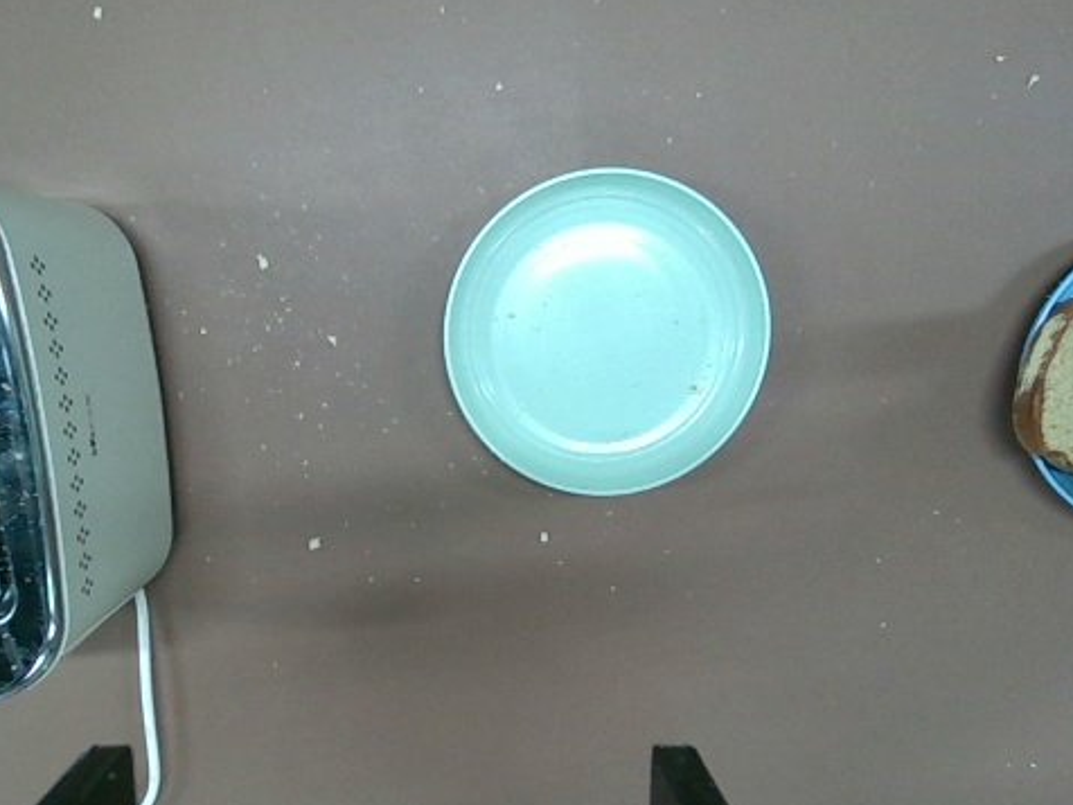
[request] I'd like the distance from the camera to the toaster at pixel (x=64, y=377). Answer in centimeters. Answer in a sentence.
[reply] The toaster at pixel (x=64, y=377) has a depth from the camera of 41.7 cm.
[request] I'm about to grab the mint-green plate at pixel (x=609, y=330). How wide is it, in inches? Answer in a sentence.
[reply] The estimated width of the mint-green plate at pixel (x=609, y=330) is 7.9 in.
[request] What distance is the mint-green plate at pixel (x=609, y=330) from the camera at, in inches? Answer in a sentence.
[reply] The distance from the camera to the mint-green plate at pixel (x=609, y=330) is 21.6 in.
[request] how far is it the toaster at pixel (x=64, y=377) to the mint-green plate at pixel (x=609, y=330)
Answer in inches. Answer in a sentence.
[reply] The toaster at pixel (x=64, y=377) and the mint-green plate at pixel (x=609, y=330) are 12.4 in apart.
